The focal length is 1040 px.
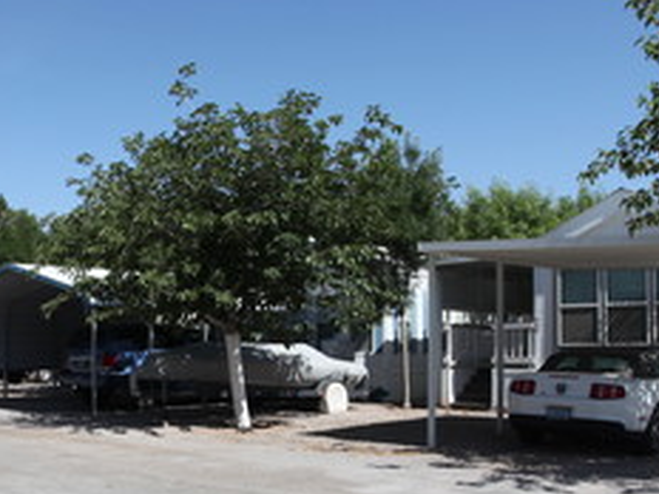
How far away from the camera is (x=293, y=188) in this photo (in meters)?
16.8

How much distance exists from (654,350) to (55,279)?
36.5 feet

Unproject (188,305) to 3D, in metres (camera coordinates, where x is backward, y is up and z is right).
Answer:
(-16.67, -0.94, -2.29)

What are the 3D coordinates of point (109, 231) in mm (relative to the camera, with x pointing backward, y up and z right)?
(-16613, 258, -3582)

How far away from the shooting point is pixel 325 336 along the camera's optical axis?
2466cm

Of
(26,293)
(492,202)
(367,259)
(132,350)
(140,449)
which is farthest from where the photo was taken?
(492,202)

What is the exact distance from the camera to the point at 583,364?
14.6 metres

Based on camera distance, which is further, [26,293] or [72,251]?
[26,293]

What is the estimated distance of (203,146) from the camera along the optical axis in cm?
1694

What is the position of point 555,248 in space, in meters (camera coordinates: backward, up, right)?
(-14.16, -0.06, 2.84)

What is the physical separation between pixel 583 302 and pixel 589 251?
27.5ft

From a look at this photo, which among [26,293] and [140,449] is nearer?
[140,449]

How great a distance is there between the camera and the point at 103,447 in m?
14.8

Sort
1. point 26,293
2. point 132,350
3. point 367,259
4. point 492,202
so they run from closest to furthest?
point 367,259 < point 132,350 < point 26,293 < point 492,202

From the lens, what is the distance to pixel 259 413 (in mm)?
21460

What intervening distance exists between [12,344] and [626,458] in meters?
17.3

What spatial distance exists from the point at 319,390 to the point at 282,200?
22.9 ft

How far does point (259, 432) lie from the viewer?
56.8ft

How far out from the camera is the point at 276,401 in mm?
23298

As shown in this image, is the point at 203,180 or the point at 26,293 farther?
the point at 26,293

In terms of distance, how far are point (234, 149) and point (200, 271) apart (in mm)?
2046

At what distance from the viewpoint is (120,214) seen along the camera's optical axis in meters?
17.0

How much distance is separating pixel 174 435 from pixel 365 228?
4638mm
